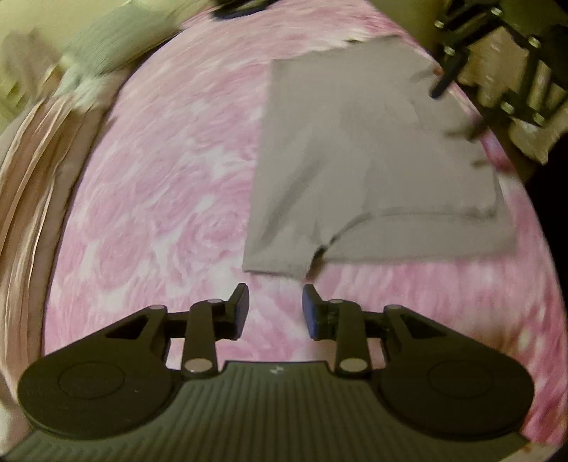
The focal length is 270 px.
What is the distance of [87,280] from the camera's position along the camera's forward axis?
0.349 meters

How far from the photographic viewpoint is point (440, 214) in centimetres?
21.0

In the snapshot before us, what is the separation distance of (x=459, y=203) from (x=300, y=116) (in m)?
0.216

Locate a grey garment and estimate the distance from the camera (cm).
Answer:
(373, 160), 25.7 cm

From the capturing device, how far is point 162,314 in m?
0.089

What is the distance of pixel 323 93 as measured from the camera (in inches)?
12.65

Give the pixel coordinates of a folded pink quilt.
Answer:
[21,213]

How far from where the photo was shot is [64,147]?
1.553 ft

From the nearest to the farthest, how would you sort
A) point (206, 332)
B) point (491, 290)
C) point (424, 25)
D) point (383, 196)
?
point (206, 332)
point (491, 290)
point (383, 196)
point (424, 25)

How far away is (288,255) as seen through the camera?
245 millimetres

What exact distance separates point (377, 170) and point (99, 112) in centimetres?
76.7

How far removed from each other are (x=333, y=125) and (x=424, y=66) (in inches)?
7.30

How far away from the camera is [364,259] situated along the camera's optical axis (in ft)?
0.717

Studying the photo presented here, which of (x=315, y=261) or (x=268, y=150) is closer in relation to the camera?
(x=315, y=261)

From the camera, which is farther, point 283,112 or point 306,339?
point 283,112

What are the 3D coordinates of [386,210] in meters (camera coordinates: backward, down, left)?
(-0.230, -0.016, -0.100)

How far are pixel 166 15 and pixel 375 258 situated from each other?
1.291 meters

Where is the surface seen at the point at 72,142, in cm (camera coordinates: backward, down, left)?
(-49.7, -21.4, 51.6)

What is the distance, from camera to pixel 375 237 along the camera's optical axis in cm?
22.3

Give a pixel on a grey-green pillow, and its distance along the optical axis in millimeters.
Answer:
[110,39], 649 millimeters

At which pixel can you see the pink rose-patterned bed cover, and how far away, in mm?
(170, 199), 349 mm
